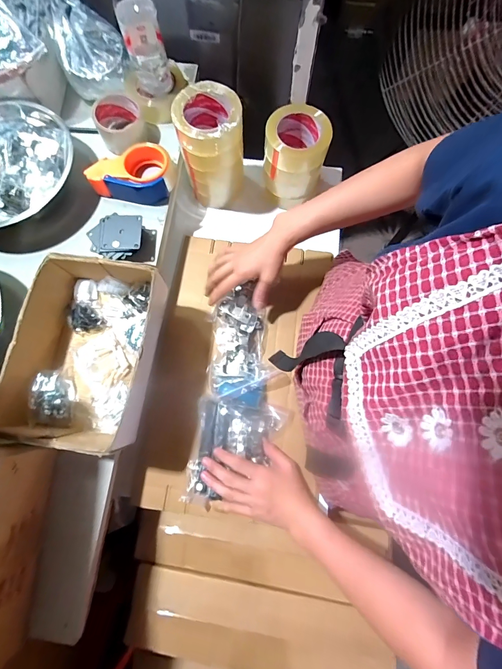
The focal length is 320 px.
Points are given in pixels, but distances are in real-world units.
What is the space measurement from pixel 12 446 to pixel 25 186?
1.375 ft

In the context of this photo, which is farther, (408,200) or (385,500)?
(408,200)

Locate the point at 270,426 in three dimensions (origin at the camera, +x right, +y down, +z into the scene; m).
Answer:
(0.033, 0.151, 0.563)

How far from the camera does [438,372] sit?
0.237 m

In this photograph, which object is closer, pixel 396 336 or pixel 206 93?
pixel 396 336

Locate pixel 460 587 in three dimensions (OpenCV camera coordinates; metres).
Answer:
(0.138, 0.165, 0.230)

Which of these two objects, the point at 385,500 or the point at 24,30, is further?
the point at 24,30

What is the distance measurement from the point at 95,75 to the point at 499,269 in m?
0.718

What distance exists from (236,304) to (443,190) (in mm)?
362

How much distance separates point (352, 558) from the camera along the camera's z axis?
0.431m

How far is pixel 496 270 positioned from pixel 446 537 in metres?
0.183

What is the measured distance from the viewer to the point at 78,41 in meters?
0.536

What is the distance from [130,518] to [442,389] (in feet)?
2.038

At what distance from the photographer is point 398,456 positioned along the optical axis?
0.889 ft

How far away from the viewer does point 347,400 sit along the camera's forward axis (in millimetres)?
303

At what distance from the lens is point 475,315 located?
21.0 cm

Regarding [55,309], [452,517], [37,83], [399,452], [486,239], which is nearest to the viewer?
[486,239]

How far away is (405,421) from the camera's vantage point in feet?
0.866

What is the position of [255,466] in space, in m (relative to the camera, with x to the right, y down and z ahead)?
(0.007, 0.204, 0.531)

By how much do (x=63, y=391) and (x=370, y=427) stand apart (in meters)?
0.431

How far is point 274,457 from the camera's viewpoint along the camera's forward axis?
0.545 metres

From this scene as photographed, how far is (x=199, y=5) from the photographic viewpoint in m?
0.617

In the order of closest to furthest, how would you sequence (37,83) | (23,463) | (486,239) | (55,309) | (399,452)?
(486,239) → (399,452) → (23,463) → (55,309) → (37,83)
